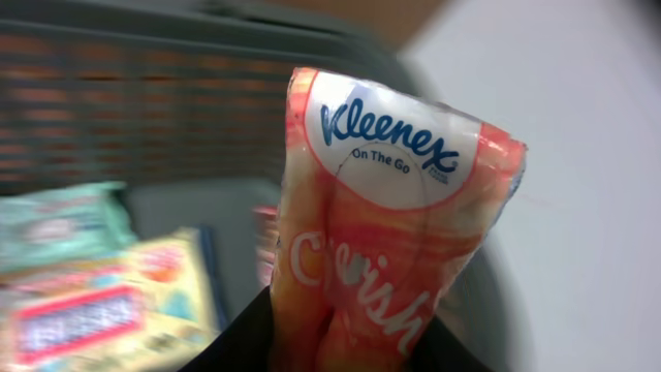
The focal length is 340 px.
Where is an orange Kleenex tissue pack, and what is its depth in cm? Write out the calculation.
Pixel: (405, 171)
Opposite edges: (279, 218), (484, 236)
Size in pixels = sqrt((484 - 279)**2 + (236 - 218)**2) = 206 px
Real size ~ 4.3 cm
Distance from the camera = focal length * real size / size in pixels = 340 * 4.3 / 206 = 7.1 cm
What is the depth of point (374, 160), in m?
0.07
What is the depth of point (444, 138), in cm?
6.5
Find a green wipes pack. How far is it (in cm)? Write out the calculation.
Pixel: (63, 223)
Opposite edges: (56, 189), (68, 258)
Size in pixels = sqrt((68 - 56)**2 + (258 - 189)**2) = 70 px
Real size ~ 6.6 cm
Distance from the camera = focal length * real size / size in pixels = 340 * 6.6 / 70 = 32.1 cm
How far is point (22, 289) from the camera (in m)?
0.28
